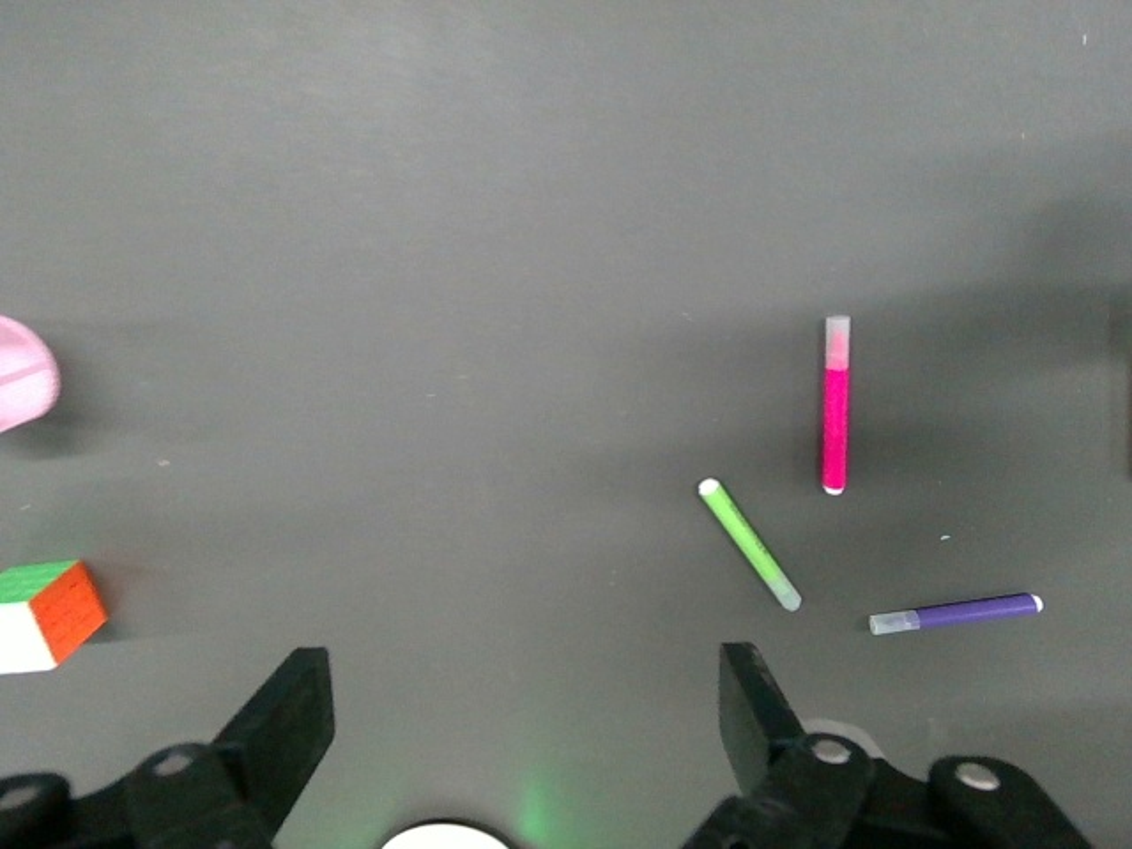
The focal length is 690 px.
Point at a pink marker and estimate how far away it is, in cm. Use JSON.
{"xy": [835, 402], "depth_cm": 48.0}
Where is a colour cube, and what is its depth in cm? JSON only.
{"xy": [48, 612], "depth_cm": 51.2}
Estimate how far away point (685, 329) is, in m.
0.471
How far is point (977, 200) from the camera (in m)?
0.435
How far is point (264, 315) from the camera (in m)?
0.475
